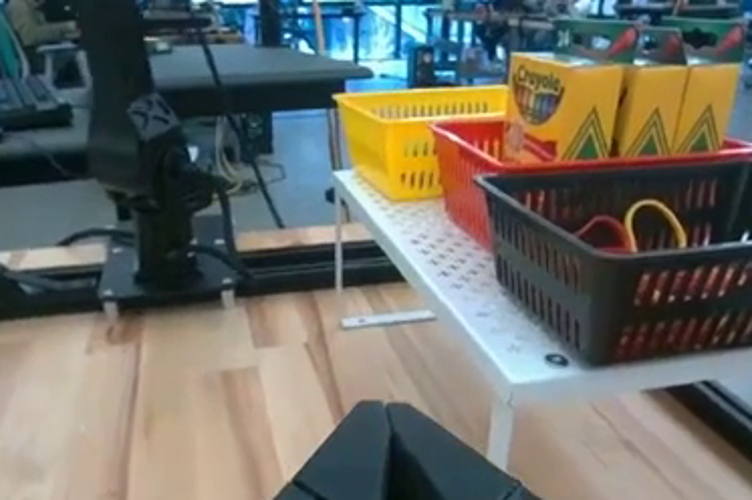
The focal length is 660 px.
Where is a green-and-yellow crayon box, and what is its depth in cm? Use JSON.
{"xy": [652, 91], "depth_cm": 32.4}
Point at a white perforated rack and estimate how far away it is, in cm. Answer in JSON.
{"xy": [438, 257], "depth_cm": 36.4}
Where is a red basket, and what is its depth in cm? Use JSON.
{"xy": [460, 152], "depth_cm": 36.1}
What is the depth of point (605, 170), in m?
0.316
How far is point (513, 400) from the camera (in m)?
0.251
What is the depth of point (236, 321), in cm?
59.0
